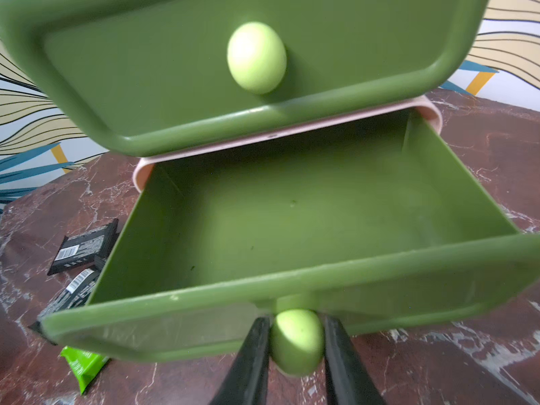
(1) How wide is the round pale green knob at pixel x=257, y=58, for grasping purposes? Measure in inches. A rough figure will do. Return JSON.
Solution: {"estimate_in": 1}
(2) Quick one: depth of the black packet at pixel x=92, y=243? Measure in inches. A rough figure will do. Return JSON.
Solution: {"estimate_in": 12}
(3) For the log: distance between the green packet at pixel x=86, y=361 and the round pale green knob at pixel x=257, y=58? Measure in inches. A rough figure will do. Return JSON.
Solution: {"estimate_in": 11}
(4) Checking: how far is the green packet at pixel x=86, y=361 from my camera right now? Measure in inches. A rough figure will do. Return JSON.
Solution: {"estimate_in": 8}
